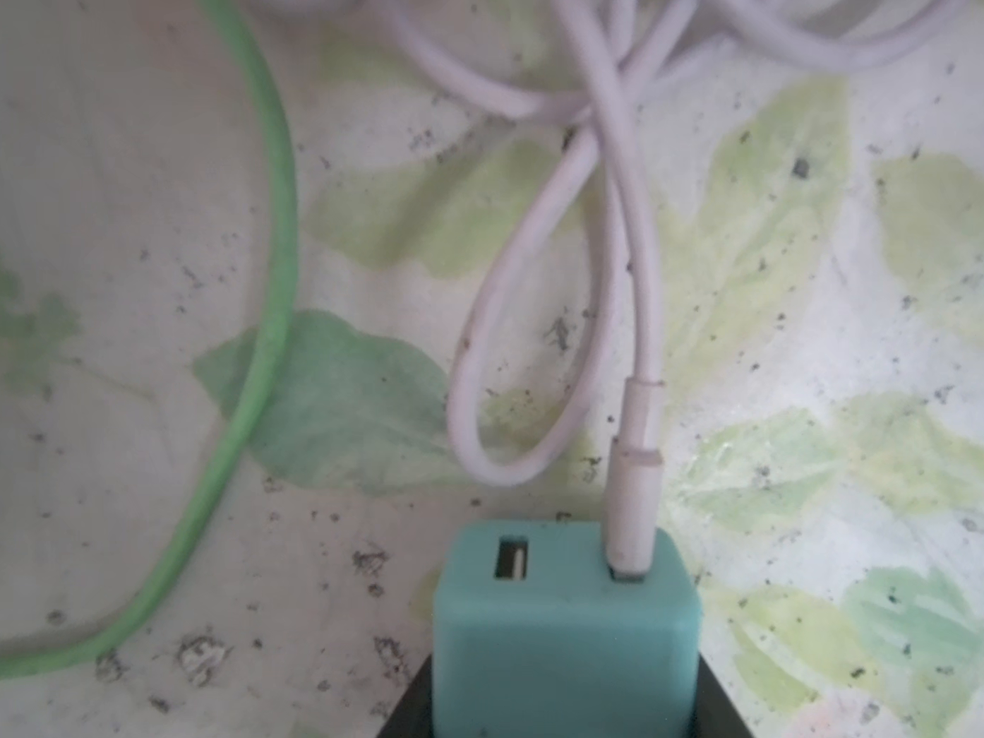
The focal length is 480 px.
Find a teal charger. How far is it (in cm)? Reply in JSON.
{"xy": [566, 653], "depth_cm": 6.8}
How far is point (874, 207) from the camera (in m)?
0.09
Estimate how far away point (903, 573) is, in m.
0.11
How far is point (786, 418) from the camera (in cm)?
9.8
